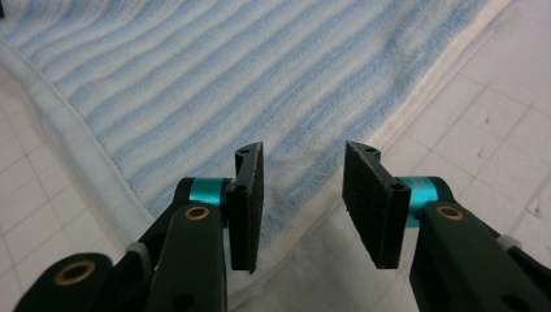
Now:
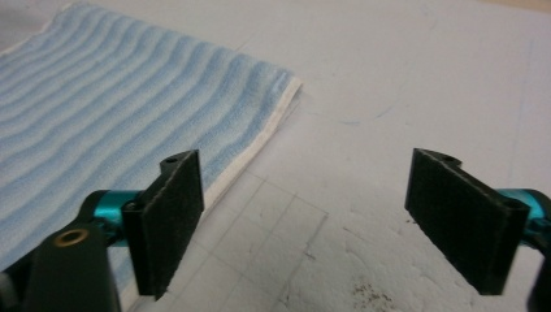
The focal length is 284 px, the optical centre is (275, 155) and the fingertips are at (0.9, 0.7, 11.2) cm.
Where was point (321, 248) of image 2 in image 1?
out of view
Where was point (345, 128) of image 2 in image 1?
out of view
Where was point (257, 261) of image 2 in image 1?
[492, 167]
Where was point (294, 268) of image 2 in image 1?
[542, 180]
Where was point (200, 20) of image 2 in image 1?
out of view
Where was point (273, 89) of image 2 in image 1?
out of view
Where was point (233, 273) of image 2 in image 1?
[462, 174]
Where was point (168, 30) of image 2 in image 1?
out of view
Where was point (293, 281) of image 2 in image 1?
[543, 193]
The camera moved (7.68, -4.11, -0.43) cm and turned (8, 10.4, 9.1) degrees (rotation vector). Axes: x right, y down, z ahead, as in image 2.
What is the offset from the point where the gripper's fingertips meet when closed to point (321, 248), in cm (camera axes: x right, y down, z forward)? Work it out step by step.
In image 1: out of view, so can't triangulate
Depth by eye: about 13.5 cm
Right of the camera = (x - centre x) * depth / focal length = (321 - 275) * 13.5 / 284 = 2.2 cm
Down from the camera = (y - centre y) * depth / focal length = (248 - 155) * 13.5 / 284 = 4.4 cm
From the fingertips = (right, down, depth) - fingertips = (2.2, 4.4, 13.5) - (0.9, 0.7, 11.2) = (1.3, 3.7, 2.3) cm
Between the fingers? no
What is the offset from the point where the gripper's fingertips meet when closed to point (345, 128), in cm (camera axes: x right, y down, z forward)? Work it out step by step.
In image 1: out of view, so can't triangulate
Depth by eye: about 17.9 cm
Right of the camera = (x - centre x) * depth / focal length = (345 - 275) * 17.9 / 284 = 4.4 cm
Down from the camera = (y - centre y) * depth / focal length = (128 - 155) * 17.9 / 284 = -1.7 cm
From the fingertips = (right, down, depth) - fingertips = (4.4, -1.7, 17.9) - (0.9, 0.7, 11.2) = (3.5, -2.4, 6.7) cm
Between the fingers? no
